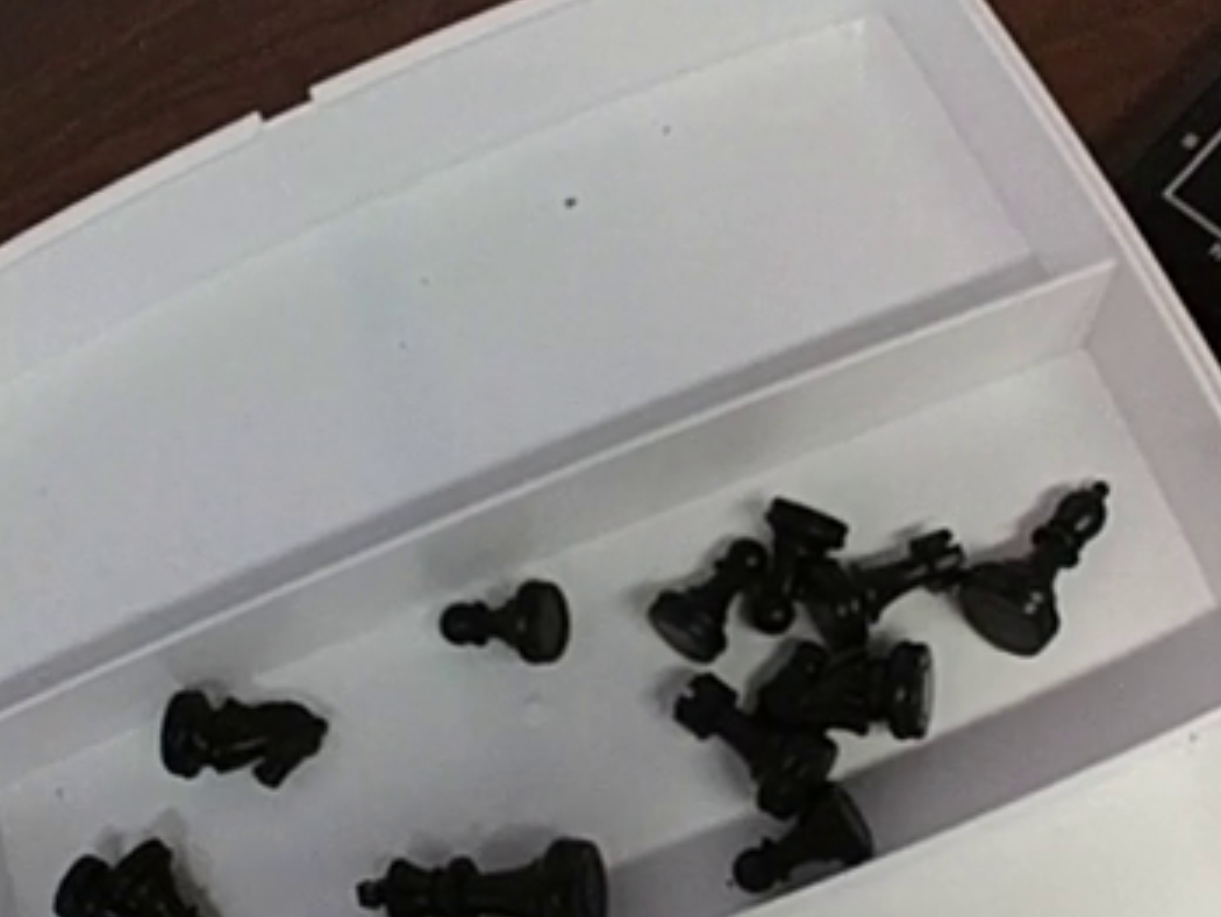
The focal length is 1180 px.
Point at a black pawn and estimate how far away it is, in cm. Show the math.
Position in the image: (835, 831)
Opposite edges: (760, 890), (859, 813)
Size in pixels = √((859 - 760)² + (890 - 813)²) = 125 px
Actual size ≈ 2.2 cm
Distance = focal length × actual size / size in pixels = 1180 × 2.2 / 125 = 20.8 cm
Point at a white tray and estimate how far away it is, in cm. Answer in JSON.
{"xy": [734, 221], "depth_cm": 24.7}
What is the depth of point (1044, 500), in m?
0.221
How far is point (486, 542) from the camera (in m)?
0.213
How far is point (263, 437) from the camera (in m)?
0.245
